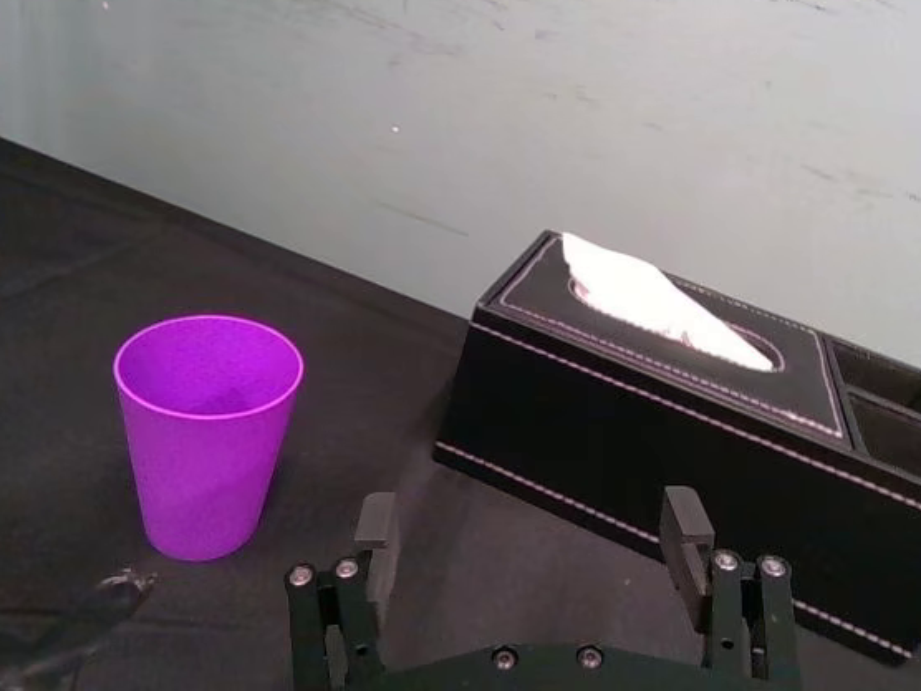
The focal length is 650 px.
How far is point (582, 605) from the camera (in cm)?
28.5
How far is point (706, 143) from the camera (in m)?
0.61
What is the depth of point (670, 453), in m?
0.29
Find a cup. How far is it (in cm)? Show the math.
Location: (207, 383)
Edge pixels: (198, 315), (243, 543)
Apparent size = sqrt((243 - 198)^2 + (543 - 315)^2) = 232 px
Real size: about 9.4 cm
Depth = focal length * real size / apparent size = 650 * 9.4 / 232 = 26.3 cm
